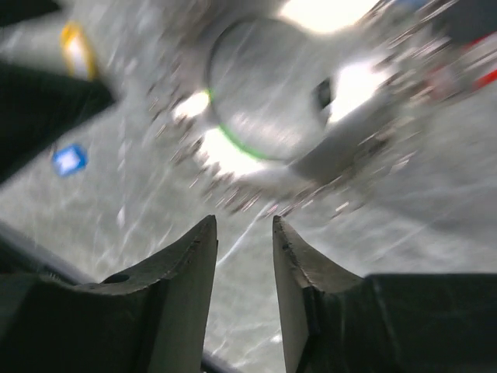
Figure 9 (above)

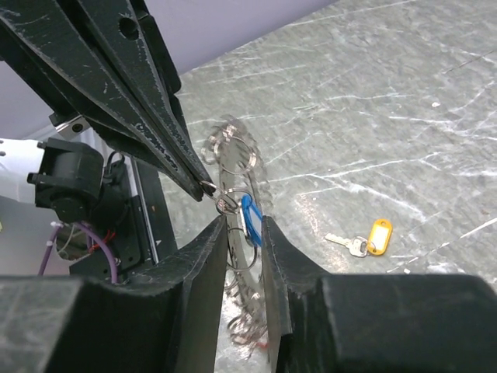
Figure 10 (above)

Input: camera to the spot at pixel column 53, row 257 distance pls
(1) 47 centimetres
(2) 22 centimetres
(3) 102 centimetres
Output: 1
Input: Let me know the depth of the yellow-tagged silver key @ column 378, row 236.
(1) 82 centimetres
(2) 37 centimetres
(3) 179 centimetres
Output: 2
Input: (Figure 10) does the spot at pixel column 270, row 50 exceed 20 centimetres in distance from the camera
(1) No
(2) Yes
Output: 2
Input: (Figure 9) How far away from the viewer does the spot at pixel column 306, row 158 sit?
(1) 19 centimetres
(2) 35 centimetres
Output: 1
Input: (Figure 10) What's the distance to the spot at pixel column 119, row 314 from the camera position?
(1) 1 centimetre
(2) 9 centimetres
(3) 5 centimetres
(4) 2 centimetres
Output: 3
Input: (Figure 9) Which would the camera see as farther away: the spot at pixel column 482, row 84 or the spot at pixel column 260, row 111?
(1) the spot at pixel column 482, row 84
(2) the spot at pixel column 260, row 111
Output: 2
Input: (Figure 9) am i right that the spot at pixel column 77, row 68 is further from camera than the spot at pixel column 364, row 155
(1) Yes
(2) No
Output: 1
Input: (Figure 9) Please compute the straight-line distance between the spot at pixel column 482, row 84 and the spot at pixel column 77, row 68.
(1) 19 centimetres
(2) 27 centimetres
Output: 2
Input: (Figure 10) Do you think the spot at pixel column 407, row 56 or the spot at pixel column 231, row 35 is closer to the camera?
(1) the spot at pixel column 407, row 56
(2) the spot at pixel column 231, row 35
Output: 1
